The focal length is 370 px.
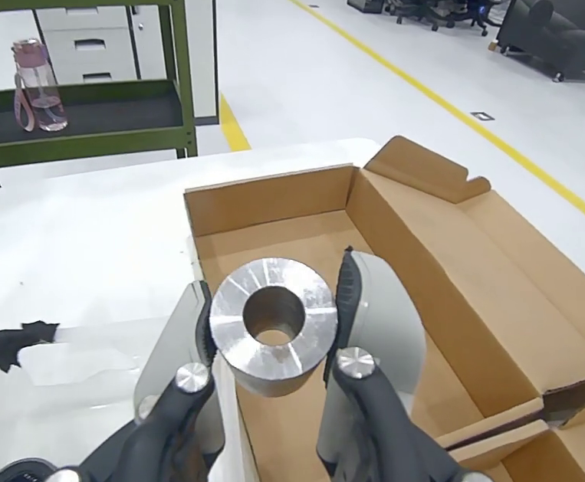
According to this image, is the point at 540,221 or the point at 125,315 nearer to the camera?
the point at 125,315

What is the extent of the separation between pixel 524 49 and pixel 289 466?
401.8cm

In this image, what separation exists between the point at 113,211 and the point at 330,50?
2975mm

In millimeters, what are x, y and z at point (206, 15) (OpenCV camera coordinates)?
(-430, -1087, 1861)

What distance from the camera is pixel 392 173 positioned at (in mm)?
482

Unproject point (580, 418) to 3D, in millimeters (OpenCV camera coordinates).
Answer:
(206, 126, 244)

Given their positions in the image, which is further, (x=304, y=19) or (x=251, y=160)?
(x=304, y=19)

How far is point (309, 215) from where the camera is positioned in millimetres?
490

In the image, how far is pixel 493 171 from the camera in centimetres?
187.6

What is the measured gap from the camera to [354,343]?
0.10m

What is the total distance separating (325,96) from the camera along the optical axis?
2.39 metres

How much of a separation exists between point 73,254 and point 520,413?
0.47 m

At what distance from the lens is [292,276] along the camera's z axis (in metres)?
0.11

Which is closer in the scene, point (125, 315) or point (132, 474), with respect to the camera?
point (132, 474)

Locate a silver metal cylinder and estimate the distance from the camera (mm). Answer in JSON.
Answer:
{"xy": [226, 315], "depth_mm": 106}

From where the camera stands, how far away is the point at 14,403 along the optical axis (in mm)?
276

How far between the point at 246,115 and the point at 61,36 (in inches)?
35.57

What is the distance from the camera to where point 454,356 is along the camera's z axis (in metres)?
0.33
